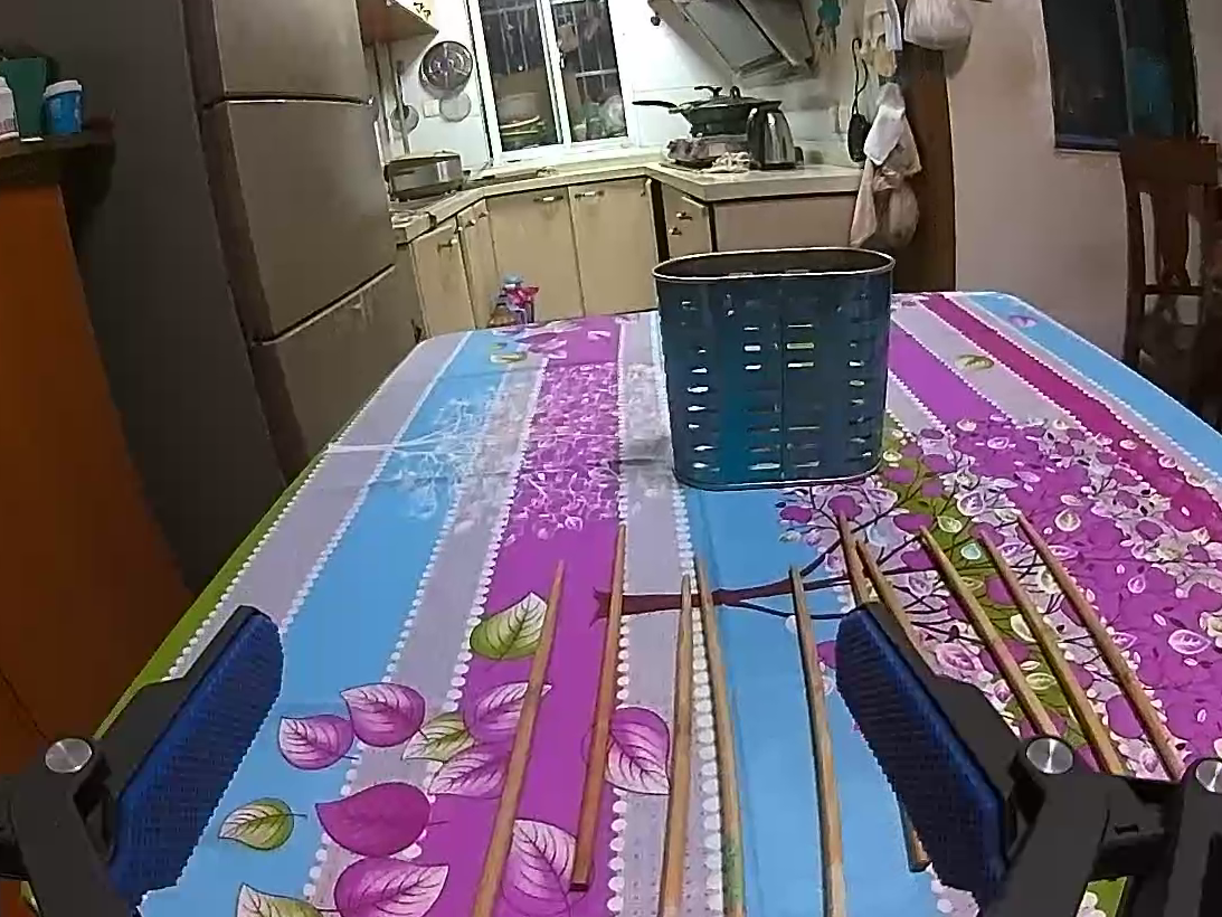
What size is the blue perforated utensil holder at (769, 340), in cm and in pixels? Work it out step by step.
Physical size: about 15.9 cm
Opposite edges: (772, 250), (786, 484)
Size in pixels = sqrt((786 - 772)^2 + (484 - 250)^2) = 234 px
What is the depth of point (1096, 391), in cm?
47.3
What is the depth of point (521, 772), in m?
0.26
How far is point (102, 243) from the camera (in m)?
0.88
